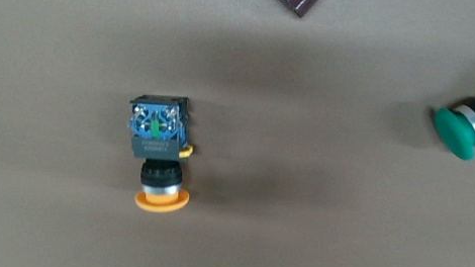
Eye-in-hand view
At its longest, the green-capped button measures roughly 3.7 cm.
The picture puts the green-capped button at a depth of 25.1 cm.
